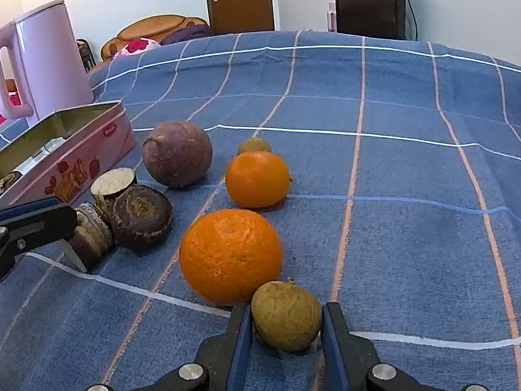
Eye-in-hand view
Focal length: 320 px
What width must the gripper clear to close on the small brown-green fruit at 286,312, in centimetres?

2.5 cm

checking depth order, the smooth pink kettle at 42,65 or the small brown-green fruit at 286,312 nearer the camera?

the small brown-green fruit

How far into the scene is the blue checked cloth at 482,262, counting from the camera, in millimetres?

143 mm

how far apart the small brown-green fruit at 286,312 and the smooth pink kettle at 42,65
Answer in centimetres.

53.0 cm

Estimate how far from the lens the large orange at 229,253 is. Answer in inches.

4.9 in

